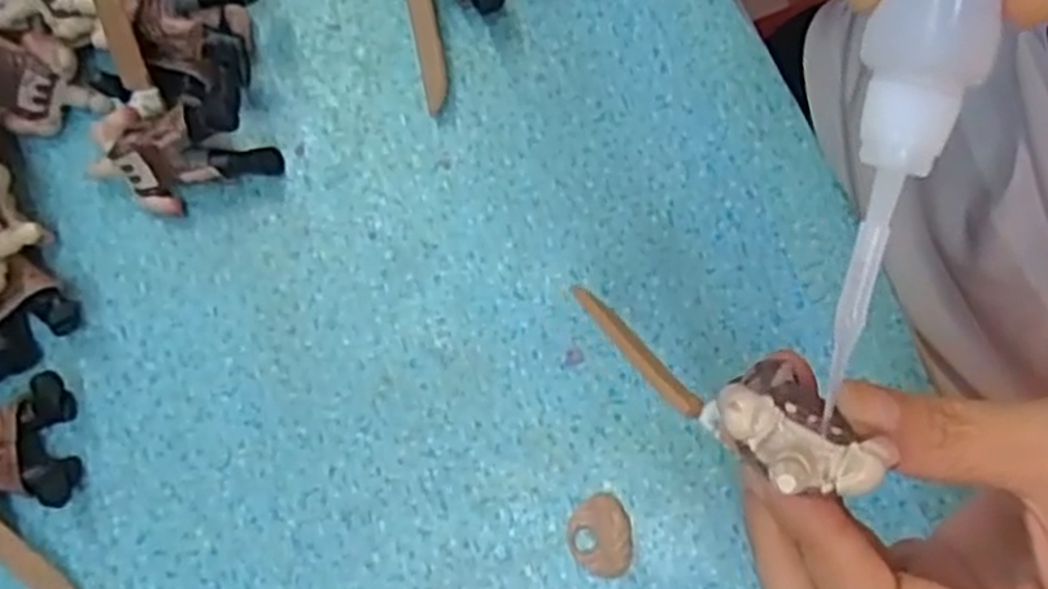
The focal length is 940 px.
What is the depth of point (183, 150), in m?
0.290
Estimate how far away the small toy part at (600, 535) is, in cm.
28.8
